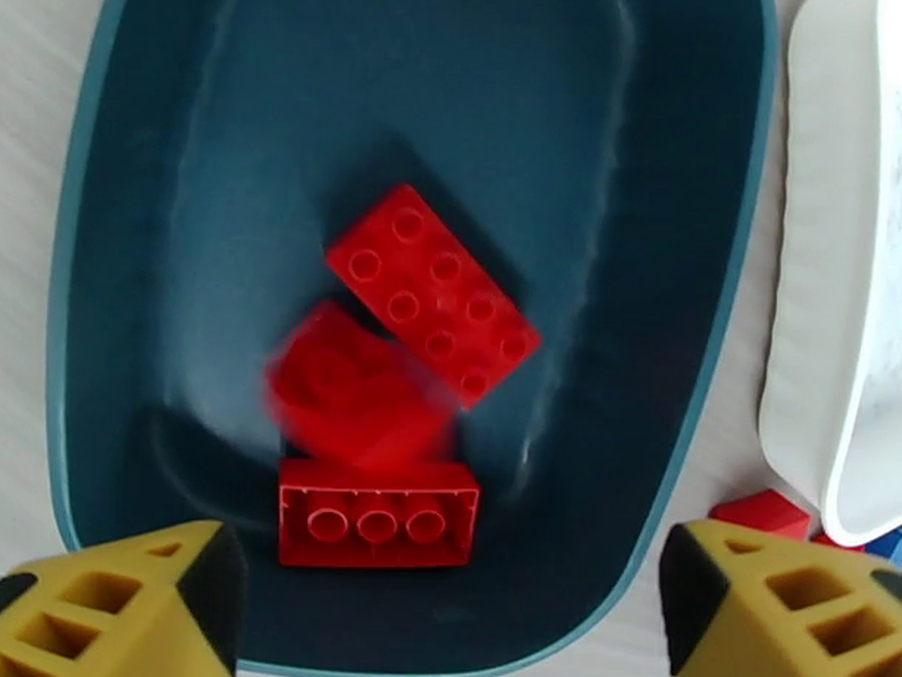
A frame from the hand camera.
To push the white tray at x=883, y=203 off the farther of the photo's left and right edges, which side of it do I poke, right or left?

Right.

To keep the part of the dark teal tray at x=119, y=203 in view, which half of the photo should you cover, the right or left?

Right.

